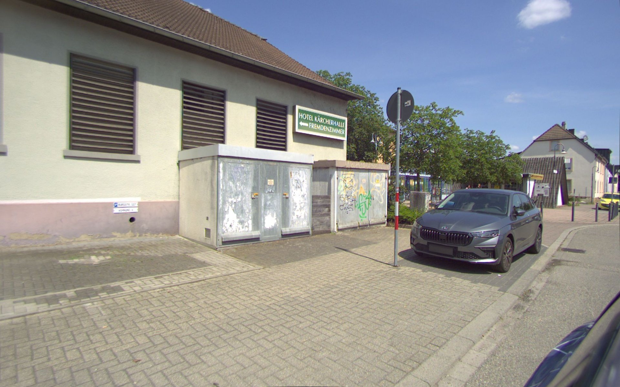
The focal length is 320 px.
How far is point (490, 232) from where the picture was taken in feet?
18.8

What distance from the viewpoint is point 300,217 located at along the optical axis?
8.64 metres

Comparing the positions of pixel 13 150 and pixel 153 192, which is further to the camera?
pixel 153 192

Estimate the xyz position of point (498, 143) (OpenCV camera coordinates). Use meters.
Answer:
(15.34, -3.52, 25.52)

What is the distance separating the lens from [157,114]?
820 centimetres

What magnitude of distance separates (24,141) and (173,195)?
3.20 m

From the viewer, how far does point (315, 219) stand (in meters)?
9.17

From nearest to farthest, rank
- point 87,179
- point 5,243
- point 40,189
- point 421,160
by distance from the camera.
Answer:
1. point 5,243
2. point 40,189
3. point 87,179
4. point 421,160

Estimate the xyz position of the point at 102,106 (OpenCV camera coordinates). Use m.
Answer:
(-4.70, -1.84, 7.40)

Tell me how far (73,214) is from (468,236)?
8056 millimetres

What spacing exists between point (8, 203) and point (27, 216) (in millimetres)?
390

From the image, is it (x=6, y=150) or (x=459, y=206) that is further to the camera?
(x=459, y=206)

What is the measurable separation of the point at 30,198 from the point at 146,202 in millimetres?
2211

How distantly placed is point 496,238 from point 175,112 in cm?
787

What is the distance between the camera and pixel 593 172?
4488 centimetres

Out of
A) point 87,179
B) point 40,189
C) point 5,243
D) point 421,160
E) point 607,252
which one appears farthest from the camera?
point 421,160

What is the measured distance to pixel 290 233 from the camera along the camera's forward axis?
8.34 metres

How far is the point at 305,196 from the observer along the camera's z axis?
28.8 ft

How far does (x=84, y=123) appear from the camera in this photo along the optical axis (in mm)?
7235

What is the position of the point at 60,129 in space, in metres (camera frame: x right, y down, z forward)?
(-5.25, -1.25, 6.87)

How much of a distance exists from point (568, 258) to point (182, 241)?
8.90m

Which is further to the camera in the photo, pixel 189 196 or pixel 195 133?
pixel 195 133

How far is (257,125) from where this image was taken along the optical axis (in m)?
10.3
